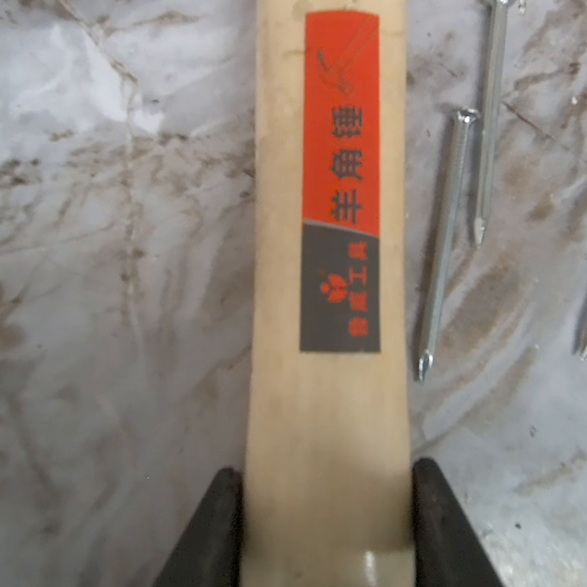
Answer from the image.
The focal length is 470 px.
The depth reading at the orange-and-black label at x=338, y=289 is 3.4 inches.
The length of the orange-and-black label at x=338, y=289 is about 2.4 inches.
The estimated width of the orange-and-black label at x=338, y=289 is 0.6 inches.
